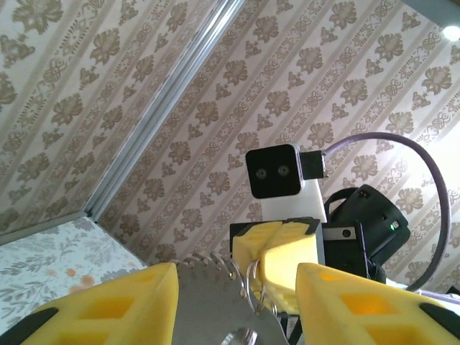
> Under 14 centimetres from my fingertips to the grey holed plate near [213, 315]?
Yes
